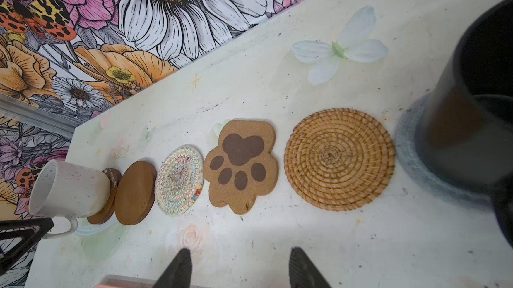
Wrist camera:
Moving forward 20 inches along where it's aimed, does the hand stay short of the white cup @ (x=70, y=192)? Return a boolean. false
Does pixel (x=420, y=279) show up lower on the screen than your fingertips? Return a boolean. True.
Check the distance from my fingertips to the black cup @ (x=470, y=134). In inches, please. Something like 5.4 inches.
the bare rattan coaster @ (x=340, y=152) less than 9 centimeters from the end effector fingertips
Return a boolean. false
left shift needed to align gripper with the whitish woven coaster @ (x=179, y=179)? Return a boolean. true
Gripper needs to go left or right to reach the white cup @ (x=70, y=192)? Left!
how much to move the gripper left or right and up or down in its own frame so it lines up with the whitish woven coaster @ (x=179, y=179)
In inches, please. Shift 3.6 inches left and 3.9 inches down.
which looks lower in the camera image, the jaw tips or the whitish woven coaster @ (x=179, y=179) In the camera image, the jaw tips appear lower than the whitish woven coaster @ (x=179, y=179).
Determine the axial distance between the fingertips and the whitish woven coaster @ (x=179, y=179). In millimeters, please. 199 millimeters forward.
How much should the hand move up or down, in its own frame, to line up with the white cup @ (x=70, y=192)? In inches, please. It's 5.1 inches down in the gripper's frame.
